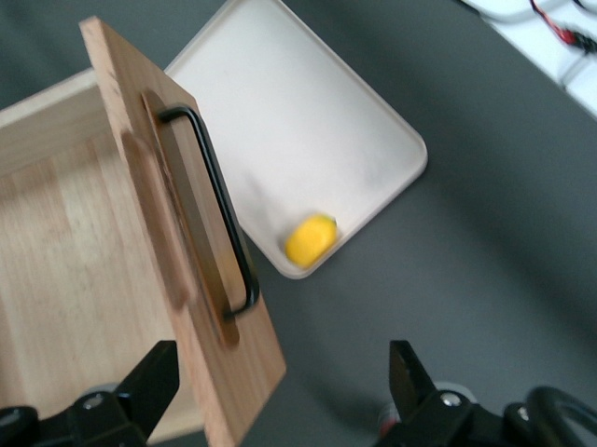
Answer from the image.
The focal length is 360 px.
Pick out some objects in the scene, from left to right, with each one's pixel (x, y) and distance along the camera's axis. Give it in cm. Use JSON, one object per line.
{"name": "wooden drawer", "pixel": [115, 243], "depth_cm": 33.6}
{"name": "white tray", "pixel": [296, 133], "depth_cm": 52.2}
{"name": "yellow lemon", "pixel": [316, 234], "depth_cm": 47.3}

